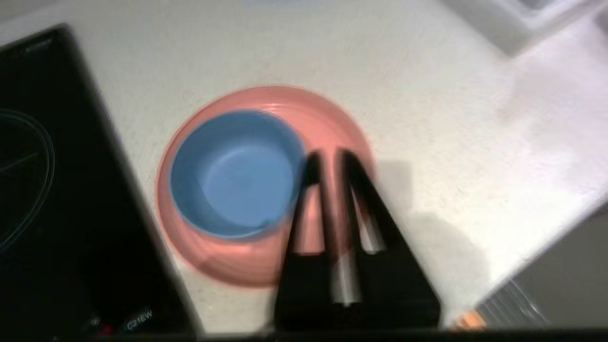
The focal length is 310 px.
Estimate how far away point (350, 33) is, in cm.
37.8
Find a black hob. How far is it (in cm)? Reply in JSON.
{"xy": [48, 190], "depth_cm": 30.4}
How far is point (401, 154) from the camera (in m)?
0.312
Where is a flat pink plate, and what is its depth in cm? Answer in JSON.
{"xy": [328, 123], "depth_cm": 32.7}
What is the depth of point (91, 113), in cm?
34.0
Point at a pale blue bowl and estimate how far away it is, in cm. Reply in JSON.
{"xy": [234, 173], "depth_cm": 30.2}
